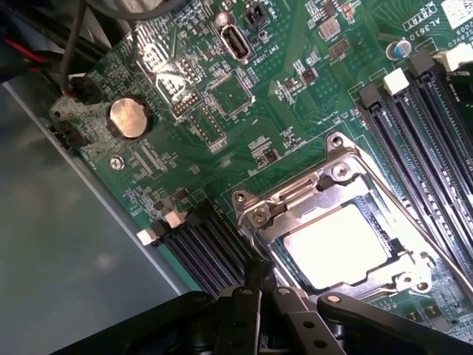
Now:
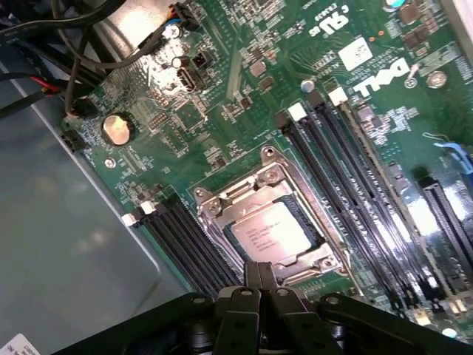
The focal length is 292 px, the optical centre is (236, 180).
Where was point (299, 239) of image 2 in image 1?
[372, 250]
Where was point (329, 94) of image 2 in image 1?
[447, 54]
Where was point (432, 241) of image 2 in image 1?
out of view
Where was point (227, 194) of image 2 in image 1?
[280, 197]
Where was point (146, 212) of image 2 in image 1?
[172, 226]
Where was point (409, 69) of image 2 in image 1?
out of view
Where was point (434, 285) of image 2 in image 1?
out of view
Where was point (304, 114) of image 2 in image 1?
[405, 85]
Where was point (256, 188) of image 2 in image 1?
[319, 188]
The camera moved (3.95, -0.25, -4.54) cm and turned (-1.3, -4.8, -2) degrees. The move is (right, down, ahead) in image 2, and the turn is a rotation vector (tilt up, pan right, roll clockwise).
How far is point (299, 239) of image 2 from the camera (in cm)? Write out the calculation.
Match in image 1: (372, 250)
Lens distortion: small
Corrected for the turn = (372, 250) rotated by (1.3, 4.8, 2) degrees = (400, 251)
Shift in x = 400 - 299 = 101 px
Pixels from centre = 400 - 236 = 164 px
Depth = (focal length * move right - pixels from centre * move ahead) / shift = (292 * 3.95 - 164 * (-4.54)) / 101 = (1153.4 - (-744.56)) / 101 = 1897.96 / 101 = 18.8 cm
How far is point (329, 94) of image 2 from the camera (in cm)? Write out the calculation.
Match in image 1: (447, 54)
Lens distortion: small
Corrected for the turn = (447, 54) rotated by (1.3, 4.8, 2) degrees = (494, 45)
Shift in x = 494 - 329 = 165 px
Pixels from centre = 494 - 236 = 258 px
Depth = (focal length * move right - pixels from centre * move ahead) / shift = (292 * 3.95 - 258 * (-4.54)) / 165 = (1153.4 - (-1171.32)) / 165 = 2324.72 / 165 = 14.1 cm
